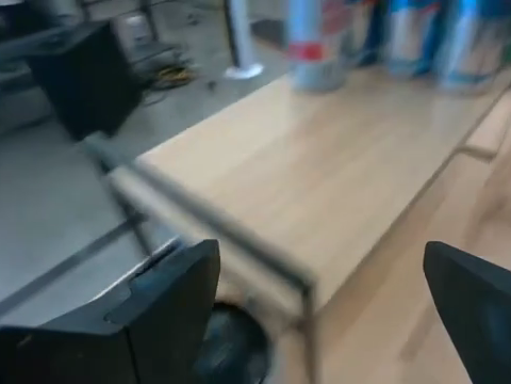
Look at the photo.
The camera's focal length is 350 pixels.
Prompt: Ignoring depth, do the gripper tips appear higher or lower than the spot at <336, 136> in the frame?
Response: Lower.

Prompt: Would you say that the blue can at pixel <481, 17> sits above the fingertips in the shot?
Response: Yes.

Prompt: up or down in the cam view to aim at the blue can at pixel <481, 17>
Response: Up.

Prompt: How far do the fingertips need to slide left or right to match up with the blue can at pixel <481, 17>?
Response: Right 13.7 centimeters.

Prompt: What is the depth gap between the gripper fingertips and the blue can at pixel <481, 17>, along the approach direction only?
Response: 20.0 centimeters.

